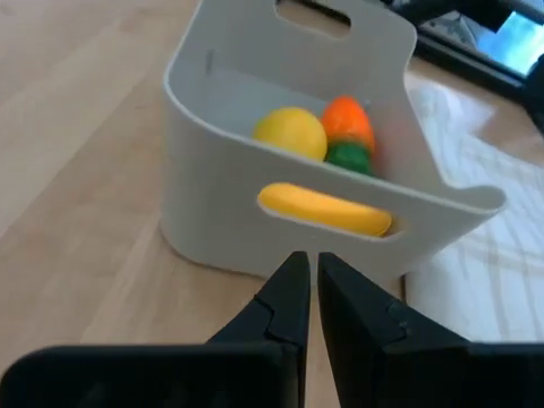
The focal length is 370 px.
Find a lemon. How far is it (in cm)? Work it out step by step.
Position in the image: (288, 129)
Opposite edges: (263, 118), (326, 140)
Apparent size = √((326 - 263)² + (140 - 118)²) = 67 px
True size ≈ 3.8 cm
Depth = focal length · true size / apparent size = 370 · 3.8 / 67 = 21.0 cm
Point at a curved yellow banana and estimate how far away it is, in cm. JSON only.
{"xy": [296, 202], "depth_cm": 16.4}
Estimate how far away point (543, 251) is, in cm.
23.7
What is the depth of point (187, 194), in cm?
13.4
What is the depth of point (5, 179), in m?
0.17
